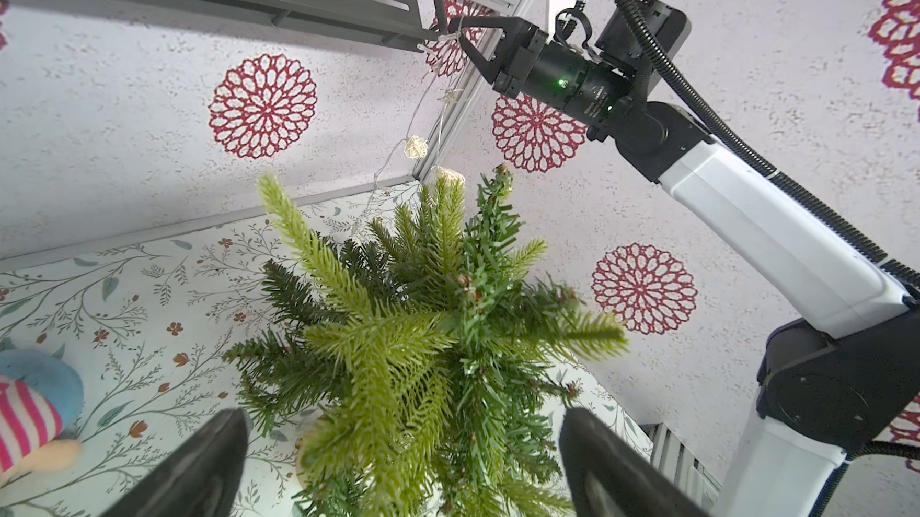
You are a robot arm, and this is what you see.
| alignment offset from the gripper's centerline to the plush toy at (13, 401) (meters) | left by 0.32, then down by 0.16 |
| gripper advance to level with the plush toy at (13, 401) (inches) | 5 |
